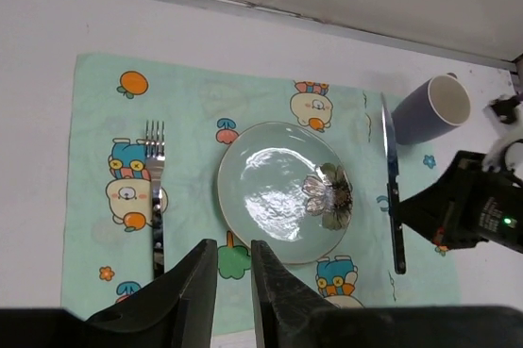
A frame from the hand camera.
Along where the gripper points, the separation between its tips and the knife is 22.3 centimetres.
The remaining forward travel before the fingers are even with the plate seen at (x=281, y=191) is 25.7 centimetres.
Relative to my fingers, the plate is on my right.
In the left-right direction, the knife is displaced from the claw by 19.1 centimetres to the right.
